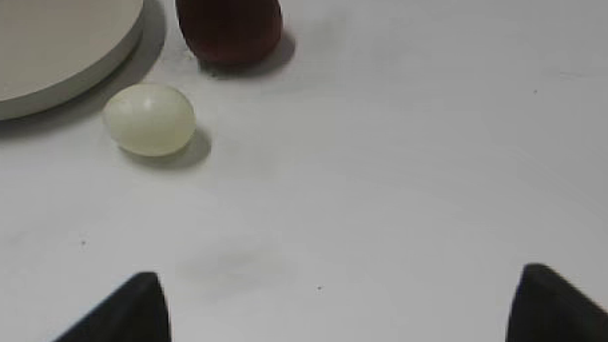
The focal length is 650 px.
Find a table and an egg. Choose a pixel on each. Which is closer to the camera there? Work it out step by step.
Table: pixel (480, 130), depth ~ 41.5 cm
Egg: pixel (148, 119), depth ~ 37.6 cm
Comparison: 37.6 < 41.5
Closer: egg
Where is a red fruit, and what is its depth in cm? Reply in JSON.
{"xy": [229, 4], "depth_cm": 40.8}
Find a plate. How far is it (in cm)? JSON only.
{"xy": [12, 15], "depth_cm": 48.3}
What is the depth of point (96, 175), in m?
0.413
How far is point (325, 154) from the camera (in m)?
0.412
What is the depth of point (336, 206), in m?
0.388
